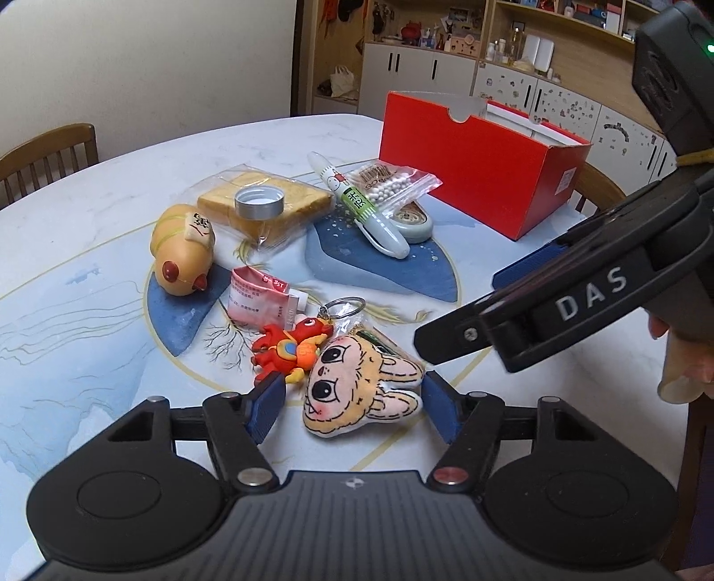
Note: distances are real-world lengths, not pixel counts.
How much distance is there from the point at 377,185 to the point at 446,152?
0.101 m

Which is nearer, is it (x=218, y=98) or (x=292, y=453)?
(x=292, y=453)

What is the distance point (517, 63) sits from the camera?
1.524m

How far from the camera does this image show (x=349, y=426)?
14.2 centimetres

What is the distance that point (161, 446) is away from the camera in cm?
6.6

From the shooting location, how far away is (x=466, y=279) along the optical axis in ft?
0.849

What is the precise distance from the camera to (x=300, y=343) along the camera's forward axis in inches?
7.04

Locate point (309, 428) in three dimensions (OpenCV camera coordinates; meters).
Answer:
(-0.021, 0.060, 0.146)

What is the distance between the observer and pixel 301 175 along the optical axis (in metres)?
0.384

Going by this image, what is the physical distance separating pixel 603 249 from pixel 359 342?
116 mm

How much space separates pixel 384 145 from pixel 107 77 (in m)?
1.035

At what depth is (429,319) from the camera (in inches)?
8.74

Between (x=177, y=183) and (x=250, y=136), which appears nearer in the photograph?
(x=177, y=183)

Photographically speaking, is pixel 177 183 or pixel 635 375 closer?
pixel 635 375

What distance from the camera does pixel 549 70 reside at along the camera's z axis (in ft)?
4.892

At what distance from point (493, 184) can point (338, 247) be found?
0.573 feet

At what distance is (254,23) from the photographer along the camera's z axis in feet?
3.004

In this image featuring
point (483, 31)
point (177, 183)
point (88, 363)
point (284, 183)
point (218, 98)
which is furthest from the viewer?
point (483, 31)

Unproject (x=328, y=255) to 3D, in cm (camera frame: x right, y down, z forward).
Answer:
(-2.0, -3.4, 26.5)

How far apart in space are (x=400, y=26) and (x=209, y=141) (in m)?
2.601

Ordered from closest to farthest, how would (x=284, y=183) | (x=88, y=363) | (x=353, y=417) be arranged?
(x=353, y=417) → (x=88, y=363) → (x=284, y=183)

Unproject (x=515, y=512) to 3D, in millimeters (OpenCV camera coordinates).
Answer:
(29, 38, 45)
